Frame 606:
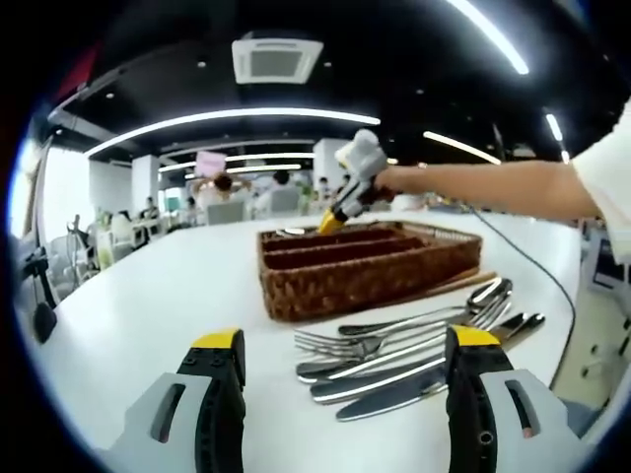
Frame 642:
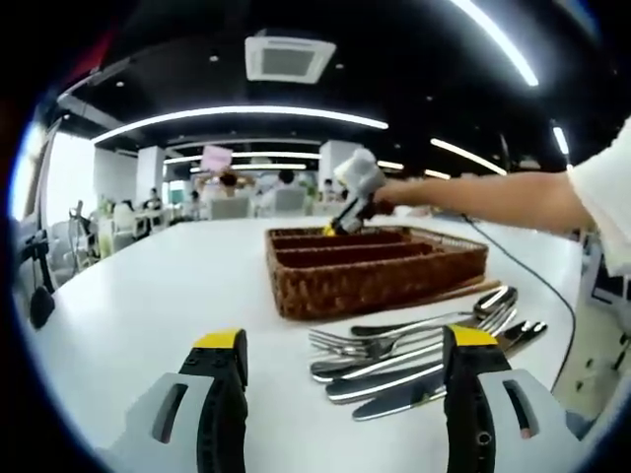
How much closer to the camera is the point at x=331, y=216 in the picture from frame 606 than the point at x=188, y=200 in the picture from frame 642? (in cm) 259.0
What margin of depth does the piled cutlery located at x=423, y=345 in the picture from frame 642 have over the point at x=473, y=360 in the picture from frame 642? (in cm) 8.3
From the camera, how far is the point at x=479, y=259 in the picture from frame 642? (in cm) 27.9
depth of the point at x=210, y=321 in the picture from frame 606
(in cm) 17.3
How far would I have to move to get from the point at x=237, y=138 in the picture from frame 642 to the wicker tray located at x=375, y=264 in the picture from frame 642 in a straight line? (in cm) 504.6
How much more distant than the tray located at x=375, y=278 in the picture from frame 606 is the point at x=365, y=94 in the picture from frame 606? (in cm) 243.6
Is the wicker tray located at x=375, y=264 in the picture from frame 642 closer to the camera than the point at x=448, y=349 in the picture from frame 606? No.
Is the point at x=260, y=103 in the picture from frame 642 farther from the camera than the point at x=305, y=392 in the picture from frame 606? Yes.
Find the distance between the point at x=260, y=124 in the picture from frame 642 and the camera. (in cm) 385.8
